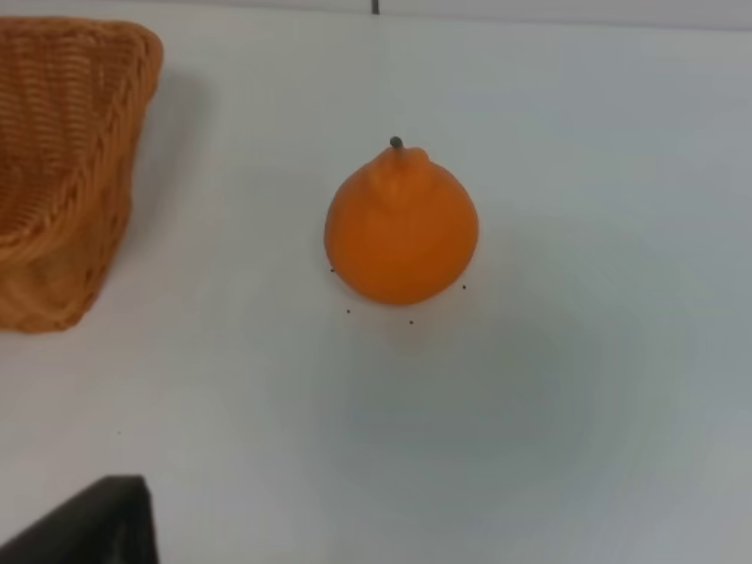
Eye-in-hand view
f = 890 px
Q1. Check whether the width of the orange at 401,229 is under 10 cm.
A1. Yes.

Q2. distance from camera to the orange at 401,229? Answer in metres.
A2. Approx. 0.449 m.

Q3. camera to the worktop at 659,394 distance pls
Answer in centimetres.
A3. Approx. 44.8 cm.

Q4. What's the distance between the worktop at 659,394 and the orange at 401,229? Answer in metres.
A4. Approx. 0.154 m.

